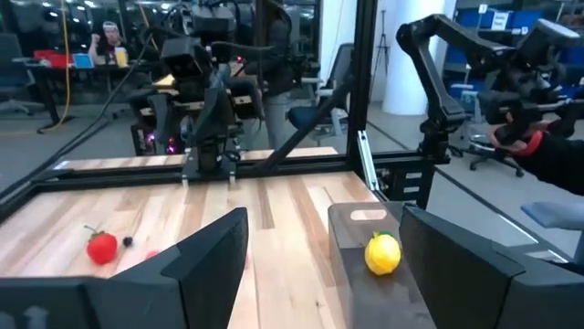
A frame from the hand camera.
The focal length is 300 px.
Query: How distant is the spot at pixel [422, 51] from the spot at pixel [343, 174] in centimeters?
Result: Estimated: 36.4 cm.
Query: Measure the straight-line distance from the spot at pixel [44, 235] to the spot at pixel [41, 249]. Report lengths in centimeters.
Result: About 4.2 cm, straight-line.
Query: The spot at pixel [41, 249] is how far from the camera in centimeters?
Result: Its depth is about 47.3 cm.
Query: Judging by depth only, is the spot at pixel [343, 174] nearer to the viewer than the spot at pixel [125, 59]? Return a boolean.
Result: true
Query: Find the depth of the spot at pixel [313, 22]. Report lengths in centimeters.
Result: Estimated at 428.2 cm.
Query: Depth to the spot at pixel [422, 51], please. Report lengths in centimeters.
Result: It's roughly 73.3 cm from the lens.
